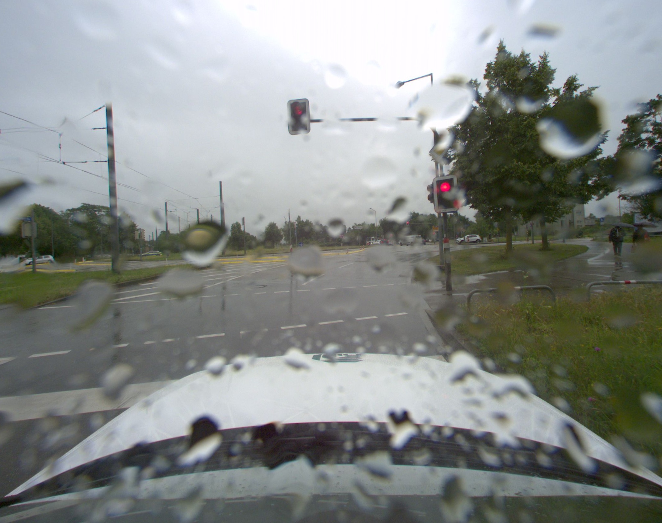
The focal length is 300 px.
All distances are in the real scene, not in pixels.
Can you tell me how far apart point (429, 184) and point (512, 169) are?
306 inches

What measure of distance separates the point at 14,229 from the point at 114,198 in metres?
57.6

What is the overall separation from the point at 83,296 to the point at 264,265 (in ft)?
34.9

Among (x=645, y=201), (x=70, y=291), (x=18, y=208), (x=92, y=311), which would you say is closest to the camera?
(x=92, y=311)

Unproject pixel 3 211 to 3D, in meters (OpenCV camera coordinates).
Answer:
(-57.89, -8.83, 52.70)

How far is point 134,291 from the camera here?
32.2ft

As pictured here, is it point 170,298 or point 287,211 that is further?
point 287,211

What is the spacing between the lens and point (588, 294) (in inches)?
220

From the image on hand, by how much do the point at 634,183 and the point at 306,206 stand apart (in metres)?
38.3

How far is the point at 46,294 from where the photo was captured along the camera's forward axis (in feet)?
28.6

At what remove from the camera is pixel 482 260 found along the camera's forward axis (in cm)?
1690

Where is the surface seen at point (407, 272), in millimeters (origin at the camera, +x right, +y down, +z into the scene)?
(3477, 440, 13618)

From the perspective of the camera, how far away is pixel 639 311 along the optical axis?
4313mm

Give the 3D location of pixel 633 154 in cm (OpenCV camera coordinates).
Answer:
(3723, -1304, 3583)

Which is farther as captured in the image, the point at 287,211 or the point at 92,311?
the point at 287,211

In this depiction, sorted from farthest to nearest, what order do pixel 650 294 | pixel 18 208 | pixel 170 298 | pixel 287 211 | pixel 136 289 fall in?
pixel 18 208
pixel 287 211
pixel 136 289
pixel 170 298
pixel 650 294

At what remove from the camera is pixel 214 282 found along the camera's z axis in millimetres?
11405

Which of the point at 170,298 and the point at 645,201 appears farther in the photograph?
the point at 645,201

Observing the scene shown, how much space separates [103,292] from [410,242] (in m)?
53.5

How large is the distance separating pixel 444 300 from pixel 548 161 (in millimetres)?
12280

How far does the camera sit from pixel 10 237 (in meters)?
52.1

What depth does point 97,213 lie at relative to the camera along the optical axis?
7564cm

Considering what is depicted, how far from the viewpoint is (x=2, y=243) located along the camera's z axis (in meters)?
55.0
